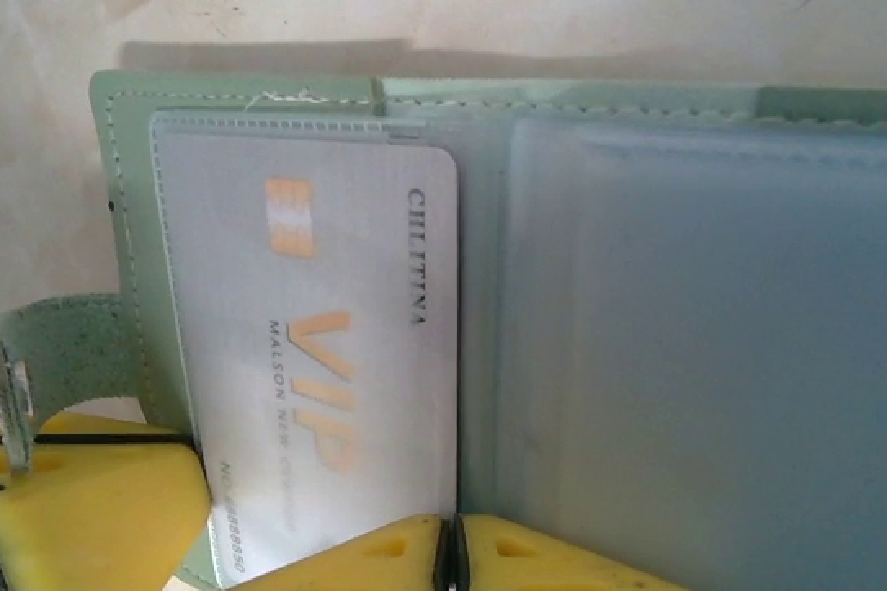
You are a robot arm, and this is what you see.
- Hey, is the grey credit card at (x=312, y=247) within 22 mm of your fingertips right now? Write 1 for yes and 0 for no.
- 0
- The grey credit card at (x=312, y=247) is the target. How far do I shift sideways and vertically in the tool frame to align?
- 20 mm to the left; 40 mm up
